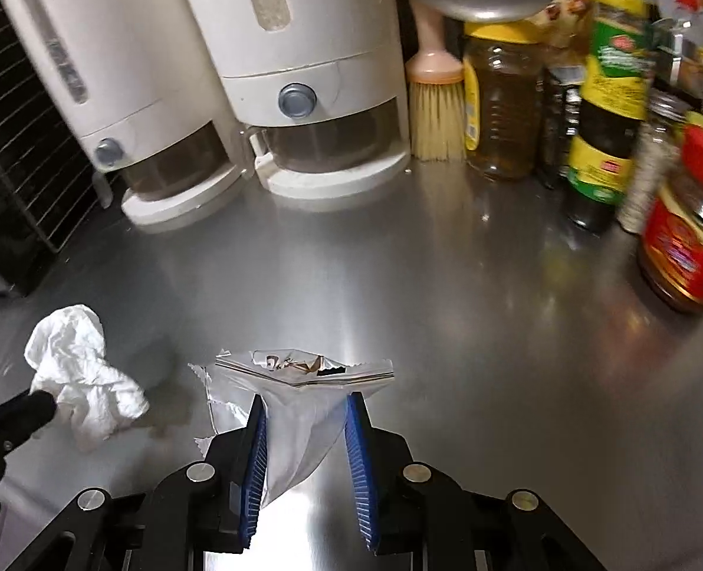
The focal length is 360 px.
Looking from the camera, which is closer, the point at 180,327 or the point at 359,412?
the point at 359,412

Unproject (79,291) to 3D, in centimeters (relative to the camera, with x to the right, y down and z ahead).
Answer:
(-26.1, 0.0, 28.0)

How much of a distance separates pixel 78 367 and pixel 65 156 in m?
0.354

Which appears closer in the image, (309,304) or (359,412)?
(359,412)

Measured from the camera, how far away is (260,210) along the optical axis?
30.8 cm

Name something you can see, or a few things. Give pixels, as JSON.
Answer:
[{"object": "clear plastic bag", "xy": [305, 395]}]

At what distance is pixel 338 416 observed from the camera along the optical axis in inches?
4.62

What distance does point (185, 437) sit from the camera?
0.177 metres

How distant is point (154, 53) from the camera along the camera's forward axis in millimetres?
221

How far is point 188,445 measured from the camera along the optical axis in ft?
0.569

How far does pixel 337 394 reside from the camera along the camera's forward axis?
116 millimetres

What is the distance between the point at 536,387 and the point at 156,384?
22.9 cm

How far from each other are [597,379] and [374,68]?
25.1cm

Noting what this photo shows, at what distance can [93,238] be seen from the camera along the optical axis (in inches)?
13.36

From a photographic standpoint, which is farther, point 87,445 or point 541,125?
point 541,125

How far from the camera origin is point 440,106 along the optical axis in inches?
11.13

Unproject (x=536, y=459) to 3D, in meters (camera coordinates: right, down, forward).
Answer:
(0.095, 0.082, 0.148)

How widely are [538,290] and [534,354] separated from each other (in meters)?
0.049
